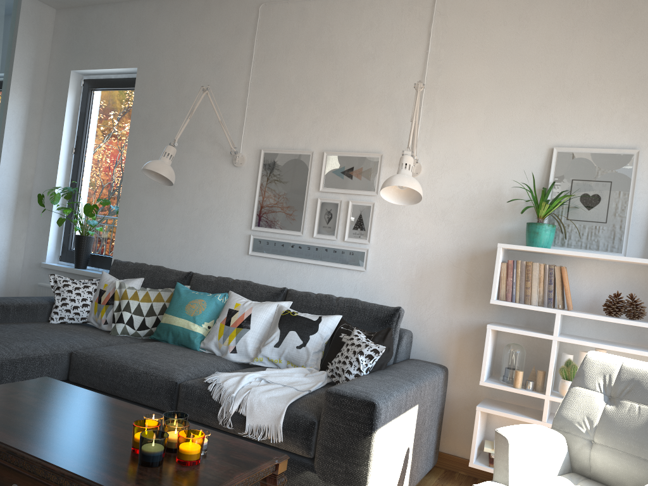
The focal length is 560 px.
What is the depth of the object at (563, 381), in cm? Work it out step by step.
Edge pixels: (566, 353), (563, 396)
True size ~ 21.0 cm
Size in the image = sqrt((566 - 563)**2 + (396 - 353)**2) = 43 px
Depth = focal length * true size / size in the image = 560 * 21.0 / 43 = 273.5 cm
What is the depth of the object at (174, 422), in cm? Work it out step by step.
Edge pixels: (162, 422), (189, 422)
True size ~ 8.4 cm
Size in the image = 189 - 162 = 27 px
Depth = focal length * true size / size in the image = 560 * 8.4 / 27 = 174.2 cm
